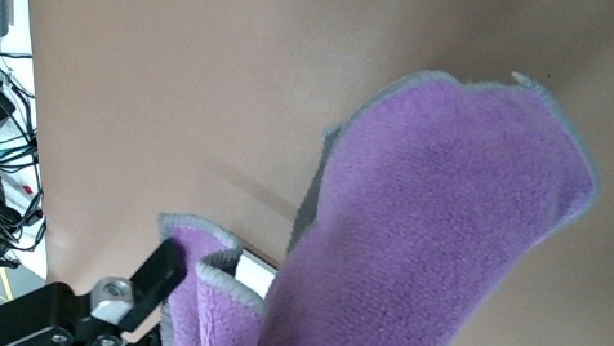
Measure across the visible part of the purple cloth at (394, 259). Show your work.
Physical span ≈ 7.5 cm
Edges: (319, 191), (463, 321)
Apparent span = √((463 - 319)² + (321 - 191)²) = 194 px
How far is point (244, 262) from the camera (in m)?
0.730
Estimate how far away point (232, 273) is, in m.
0.172
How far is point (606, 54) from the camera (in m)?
0.354
